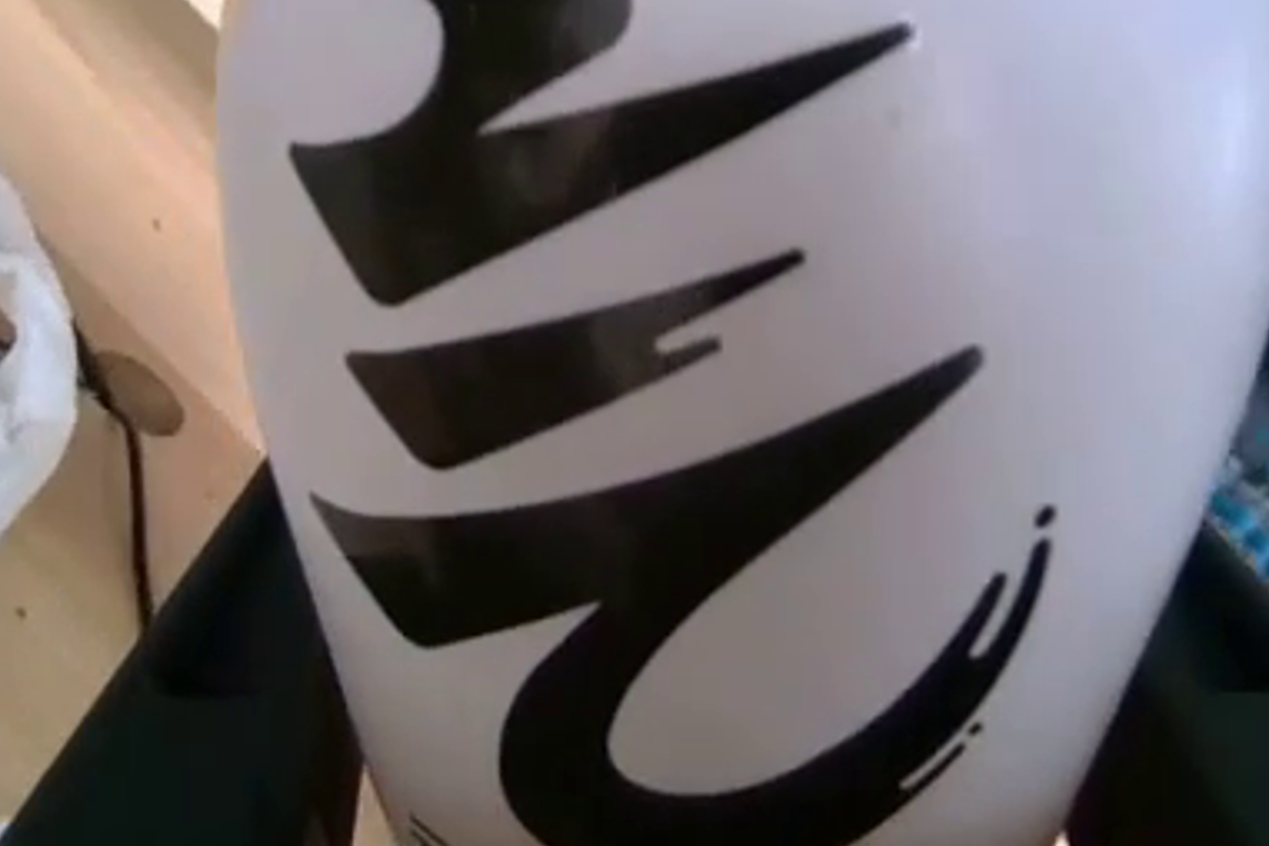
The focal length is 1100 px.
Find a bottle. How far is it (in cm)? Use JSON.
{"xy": [761, 114], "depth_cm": 5.3}
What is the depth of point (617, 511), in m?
0.06
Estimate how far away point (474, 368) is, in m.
0.06
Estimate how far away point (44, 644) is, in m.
0.34
